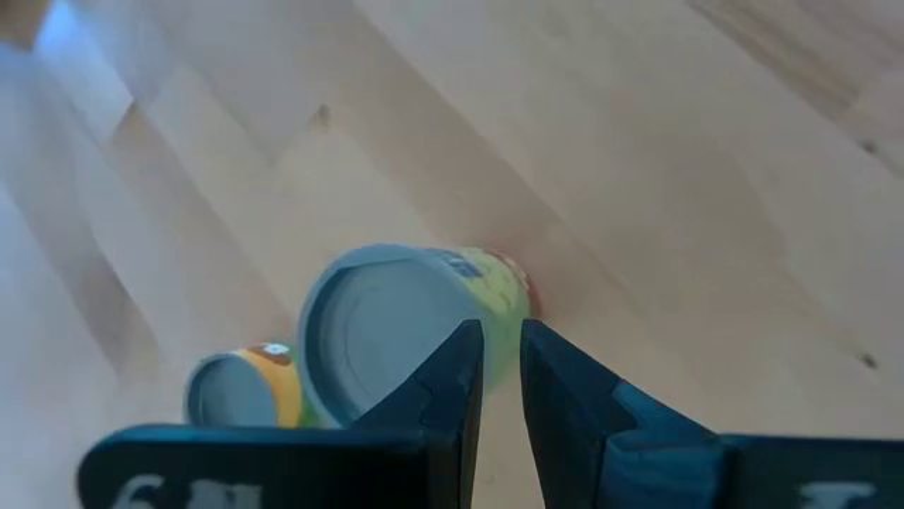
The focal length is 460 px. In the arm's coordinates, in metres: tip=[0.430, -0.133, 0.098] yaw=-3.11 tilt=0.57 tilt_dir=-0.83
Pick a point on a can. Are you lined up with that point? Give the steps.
Can: at (393, 296)
Where the gripper would land: (566, 317)
Offset right in the picture: about -0.040 m
Offset up in the picture: about 0.010 m
Picture right, in the arm's axes = (cos(yaw), sin(yaw)) = (cos(-3.11), sin(-3.11)) = (-1.000, -0.032)
Picture up, in the arm's axes = (-sin(yaw), cos(yaw)) = (0.032, -1.000)
Move = offset right * picture right + offset up * picture up = -0.040 * (-1.000, -0.032) + 0.010 * (0.032, -1.000) = (0.040, -0.009) m
New position = tip + move = (0.430, -0.133) + (0.040, -0.009) = (0.470, -0.142) m
Distance to move = sqrt(0.040^2 + (-0.009)^2) = 0.041 m
Lined up (within 0.02 m)? 0.041 >= 0.02, so no
